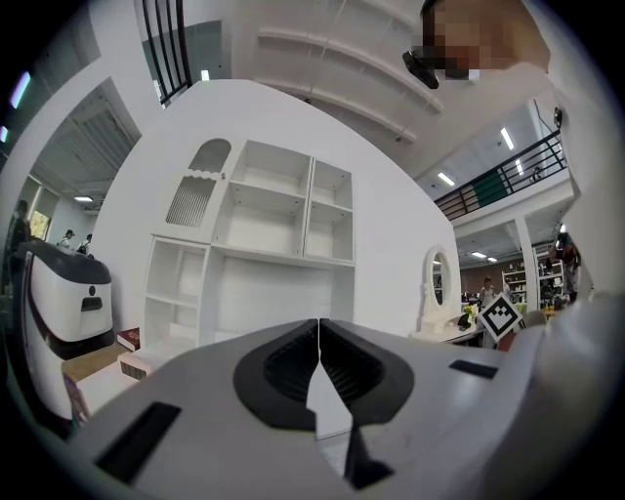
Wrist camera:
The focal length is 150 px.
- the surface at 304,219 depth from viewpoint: 2.4 feet
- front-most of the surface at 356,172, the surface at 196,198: the surface at 196,198
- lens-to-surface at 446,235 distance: 5.3 feet
